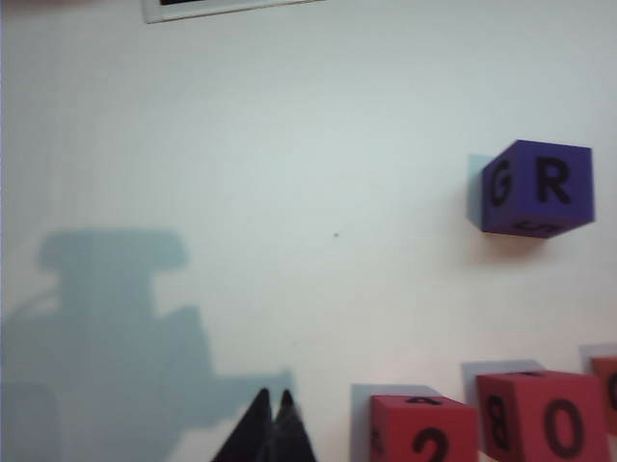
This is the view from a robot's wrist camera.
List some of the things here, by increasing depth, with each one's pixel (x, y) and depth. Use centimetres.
red cube: [406, 428]; 23.6 cm
red cube: [536, 416]; 24.3 cm
purple cube: [533, 189]; 27.4 cm

